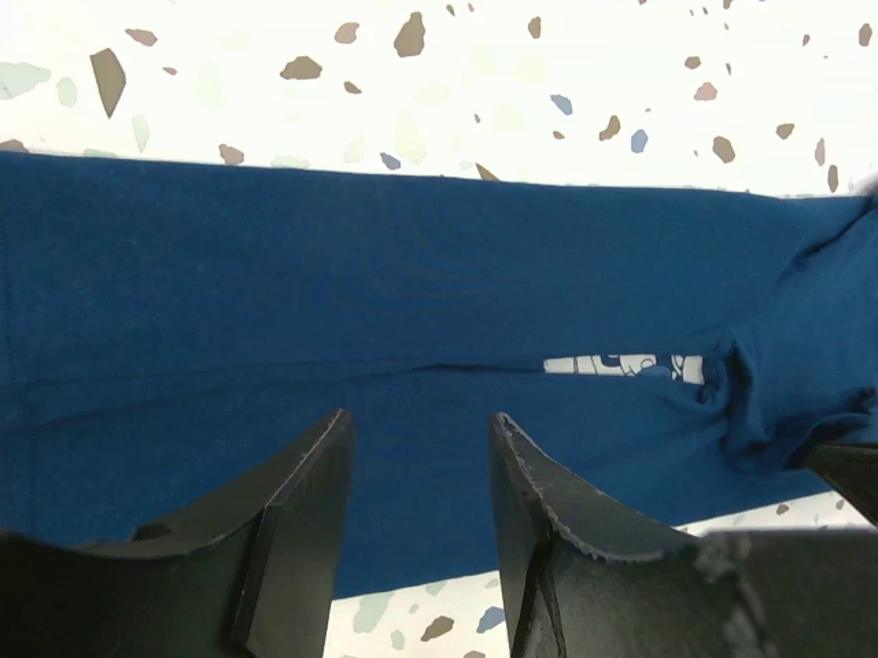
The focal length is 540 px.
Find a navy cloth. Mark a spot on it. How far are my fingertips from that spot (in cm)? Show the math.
Where the fingertips would meet: pixel (418, 421), depth: about 14.8 cm
Navy cloth: pixel (196, 309), depth: about 22.6 cm
Forward = object depth - fingertip depth = 22.6 - 14.8 = 7.8 cm
Right of the fingertips: about -9.8 cm
Down from the fingertips: about -3.5 cm
Total distance = sqrt(forward^2 + right^2 + down^2) = sqrt(7.8^2 + (-9.8)^2 + (-3.5)^2) = 13.0 cm
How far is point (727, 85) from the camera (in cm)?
34.5
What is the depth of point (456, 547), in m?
0.281
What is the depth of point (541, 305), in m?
0.292
